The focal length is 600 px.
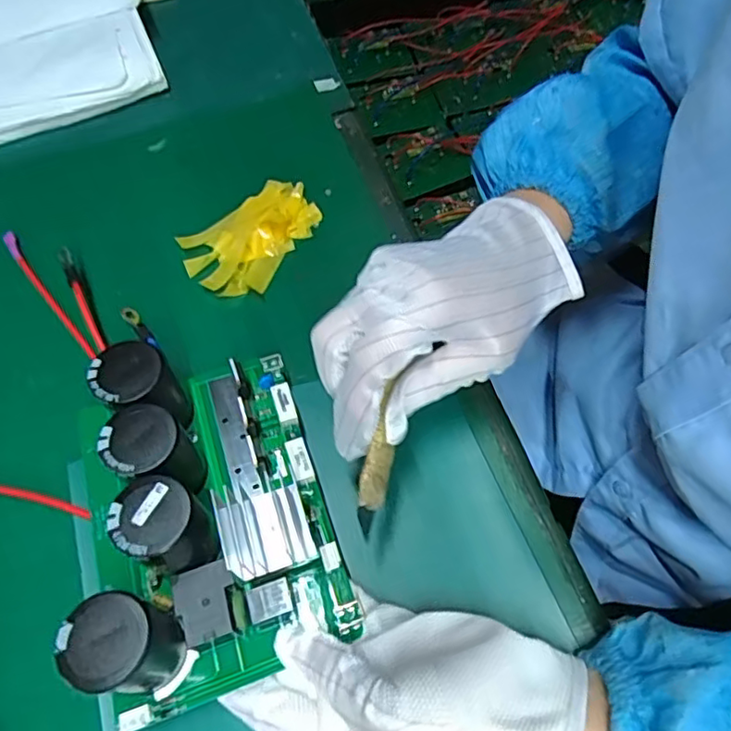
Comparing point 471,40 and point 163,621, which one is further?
point 471,40

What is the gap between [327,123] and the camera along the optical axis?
461 mm

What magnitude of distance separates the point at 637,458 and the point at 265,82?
0.396 metres

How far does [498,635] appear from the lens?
257 millimetres

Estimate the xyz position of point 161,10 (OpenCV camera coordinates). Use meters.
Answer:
(-0.172, -0.302, 0.518)

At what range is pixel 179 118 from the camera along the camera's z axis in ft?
1.514

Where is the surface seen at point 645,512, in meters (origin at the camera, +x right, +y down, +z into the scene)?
(0.175, 0.091, 0.367)

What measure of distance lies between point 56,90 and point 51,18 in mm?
55

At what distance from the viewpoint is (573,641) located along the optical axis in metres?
0.294

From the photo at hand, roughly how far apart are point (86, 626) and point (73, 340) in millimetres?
204

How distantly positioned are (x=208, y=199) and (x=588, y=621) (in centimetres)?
35.6

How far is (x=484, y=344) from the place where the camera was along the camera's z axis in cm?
28.0

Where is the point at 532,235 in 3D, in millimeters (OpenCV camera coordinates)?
(88, -68, 308)

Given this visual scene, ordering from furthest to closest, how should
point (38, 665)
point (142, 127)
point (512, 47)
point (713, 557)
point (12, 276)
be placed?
point (512, 47) → point (142, 127) → point (12, 276) → point (713, 557) → point (38, 665)

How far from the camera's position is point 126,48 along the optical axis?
46.4 cm

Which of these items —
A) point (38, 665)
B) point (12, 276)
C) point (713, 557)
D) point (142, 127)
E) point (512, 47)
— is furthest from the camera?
point (512, 47)

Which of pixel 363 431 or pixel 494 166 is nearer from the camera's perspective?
pixel 363 431

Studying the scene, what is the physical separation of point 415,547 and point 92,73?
1.345ft

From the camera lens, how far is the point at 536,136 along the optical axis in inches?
13.38

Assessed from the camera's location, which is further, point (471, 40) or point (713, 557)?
point (471, 40)

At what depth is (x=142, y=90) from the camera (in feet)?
1.529

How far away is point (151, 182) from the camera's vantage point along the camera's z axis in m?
0.439

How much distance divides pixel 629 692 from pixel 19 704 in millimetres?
286
